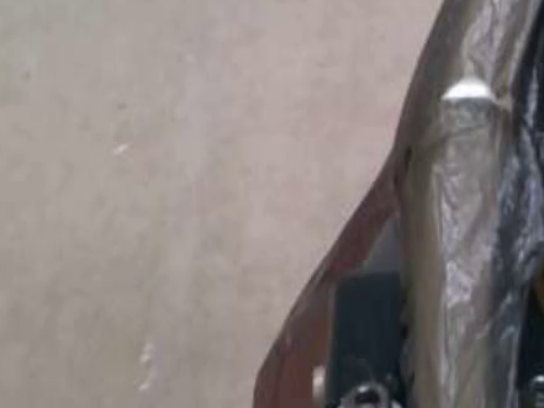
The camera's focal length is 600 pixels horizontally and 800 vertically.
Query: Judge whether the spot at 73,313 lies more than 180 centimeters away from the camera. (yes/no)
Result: no
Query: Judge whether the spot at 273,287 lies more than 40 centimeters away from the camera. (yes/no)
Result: yes
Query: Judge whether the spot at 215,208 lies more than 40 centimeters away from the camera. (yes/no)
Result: yes
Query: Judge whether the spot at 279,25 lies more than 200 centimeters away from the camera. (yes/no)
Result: no
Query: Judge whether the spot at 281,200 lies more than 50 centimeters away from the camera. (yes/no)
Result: yes
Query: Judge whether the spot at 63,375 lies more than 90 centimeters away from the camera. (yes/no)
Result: no
